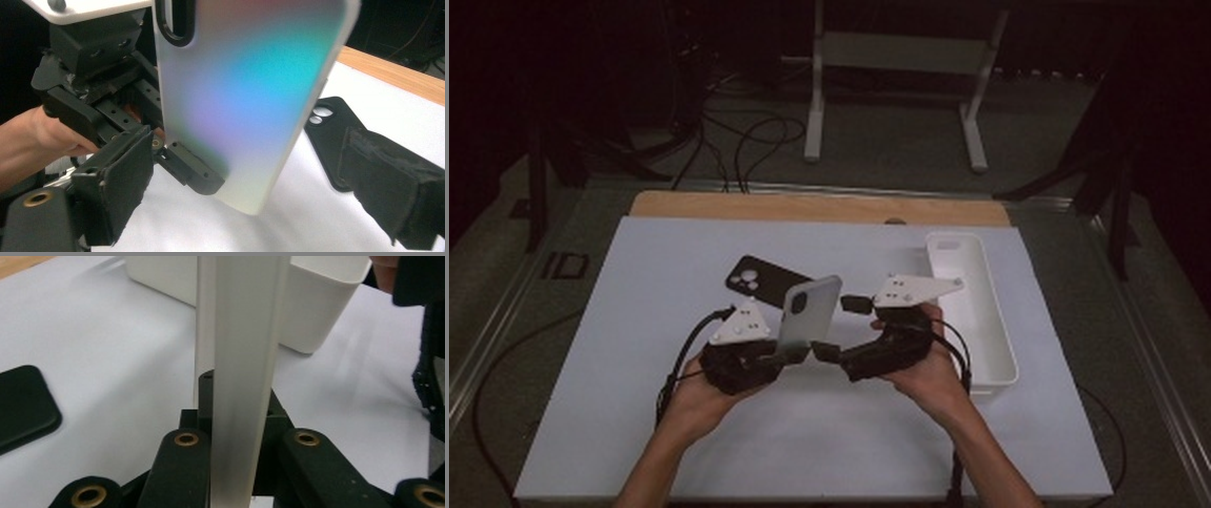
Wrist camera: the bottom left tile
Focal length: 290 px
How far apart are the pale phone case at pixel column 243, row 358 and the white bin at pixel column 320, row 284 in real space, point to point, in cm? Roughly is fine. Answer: Roughly 24 cm in a straight line.
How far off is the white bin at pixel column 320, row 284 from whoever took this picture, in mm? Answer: About 266 mm from the camera.
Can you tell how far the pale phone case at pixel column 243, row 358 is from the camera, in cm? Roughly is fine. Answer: The camera is 6 cm from the pale phone case at pixel column 243, row 358.
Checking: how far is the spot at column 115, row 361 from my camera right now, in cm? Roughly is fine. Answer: The depth is 28 cm.
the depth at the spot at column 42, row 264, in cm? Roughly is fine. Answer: The spot at column 42, row 264 sits about 38 cm away.
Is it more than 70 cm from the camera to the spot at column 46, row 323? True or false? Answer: false
